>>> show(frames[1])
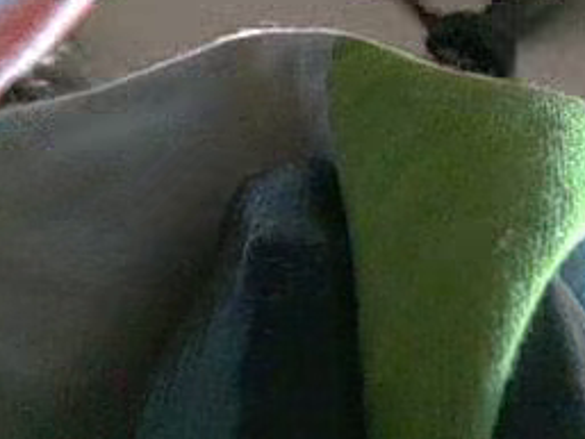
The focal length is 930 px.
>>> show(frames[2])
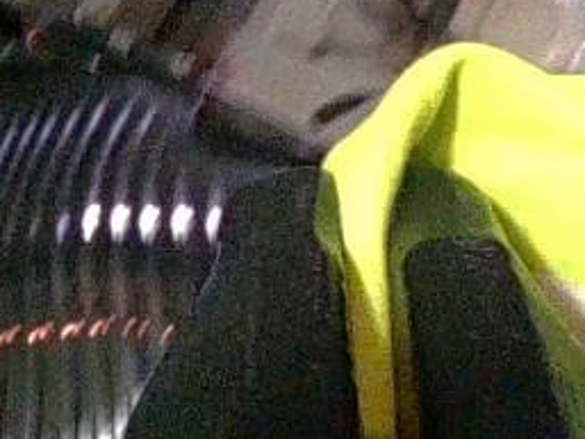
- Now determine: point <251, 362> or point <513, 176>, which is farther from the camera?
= point <513, 176>
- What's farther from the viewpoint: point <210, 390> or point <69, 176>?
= point <69, 176>
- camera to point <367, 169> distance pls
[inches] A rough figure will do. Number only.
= 3
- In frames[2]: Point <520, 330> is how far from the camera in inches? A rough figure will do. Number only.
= 3
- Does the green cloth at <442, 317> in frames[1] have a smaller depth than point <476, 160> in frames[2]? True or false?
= True.
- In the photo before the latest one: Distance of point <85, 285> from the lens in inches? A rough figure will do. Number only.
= 4
